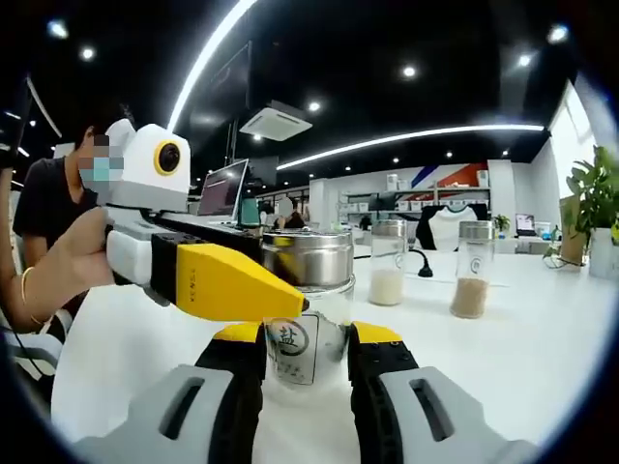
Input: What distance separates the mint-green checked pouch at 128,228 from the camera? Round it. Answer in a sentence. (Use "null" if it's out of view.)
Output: null
Input: At which pixel can you see a seasoning bottle, and how far away, in m? (Use "null" if it's out of view.)
Output: 308,350, 0.1 m
